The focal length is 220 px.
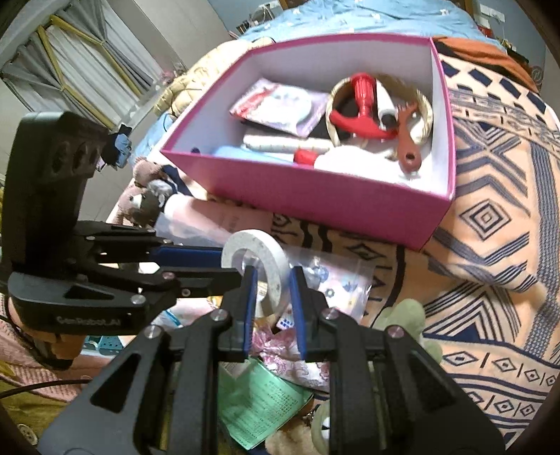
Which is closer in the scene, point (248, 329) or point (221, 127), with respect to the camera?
point (248, 329)

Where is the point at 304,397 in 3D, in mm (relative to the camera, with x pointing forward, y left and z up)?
(138, -21, -139)

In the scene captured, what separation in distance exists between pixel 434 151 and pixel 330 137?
123 mm

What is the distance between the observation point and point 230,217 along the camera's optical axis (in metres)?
0.247

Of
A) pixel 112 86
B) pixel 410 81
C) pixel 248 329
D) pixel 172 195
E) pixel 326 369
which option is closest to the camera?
pixel 248 329

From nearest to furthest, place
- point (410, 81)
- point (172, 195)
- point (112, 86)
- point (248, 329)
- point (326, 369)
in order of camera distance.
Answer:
1. point (248, 329)
2. point (326, 369)
3. point (410, 81)
4. point (172, 195)
5. point (112, 86)

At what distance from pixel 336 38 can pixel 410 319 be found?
0.318m

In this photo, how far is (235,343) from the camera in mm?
69

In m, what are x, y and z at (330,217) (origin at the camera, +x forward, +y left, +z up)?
(0.180, -0.042, 0.008)

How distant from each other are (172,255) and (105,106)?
2.455 meters

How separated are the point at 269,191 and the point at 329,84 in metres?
0.234

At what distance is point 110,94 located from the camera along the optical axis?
140.7 centimetres

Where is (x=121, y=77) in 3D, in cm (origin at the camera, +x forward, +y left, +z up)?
(139.8, 162.9, 154.2)

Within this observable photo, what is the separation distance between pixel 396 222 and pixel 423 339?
0.106 meters

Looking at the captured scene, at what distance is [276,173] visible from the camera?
0.144m

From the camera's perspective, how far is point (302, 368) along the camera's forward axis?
0.137 metres

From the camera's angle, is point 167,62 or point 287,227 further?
point 167,62

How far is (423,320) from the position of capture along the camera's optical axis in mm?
97

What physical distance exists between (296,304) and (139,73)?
2659mm

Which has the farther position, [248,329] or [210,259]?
[210,259]

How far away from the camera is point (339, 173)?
0.113 meters

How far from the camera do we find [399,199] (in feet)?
0.348

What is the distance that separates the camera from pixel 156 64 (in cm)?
162.0
